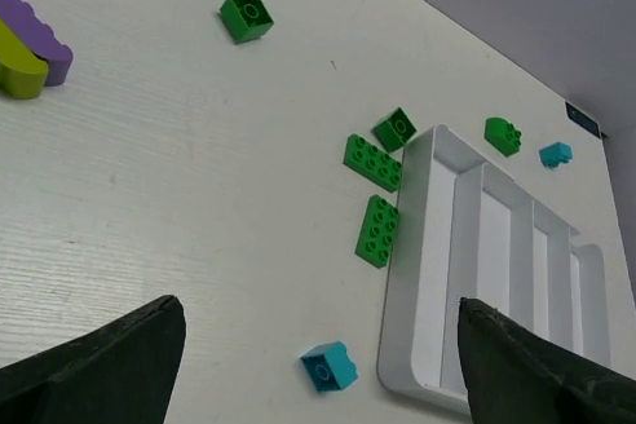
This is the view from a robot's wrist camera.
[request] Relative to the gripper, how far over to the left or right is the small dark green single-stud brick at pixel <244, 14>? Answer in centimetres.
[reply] left 7.4
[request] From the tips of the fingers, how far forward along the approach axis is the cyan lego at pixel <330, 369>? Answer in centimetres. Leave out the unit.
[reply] 8.8
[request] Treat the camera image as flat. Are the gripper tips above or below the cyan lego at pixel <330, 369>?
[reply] above
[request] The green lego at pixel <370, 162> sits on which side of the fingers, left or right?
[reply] right
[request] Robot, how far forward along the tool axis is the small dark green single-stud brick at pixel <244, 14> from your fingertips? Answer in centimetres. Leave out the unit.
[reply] 33.6
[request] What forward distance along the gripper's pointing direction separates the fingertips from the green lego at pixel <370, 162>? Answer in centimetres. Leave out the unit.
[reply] 29.1
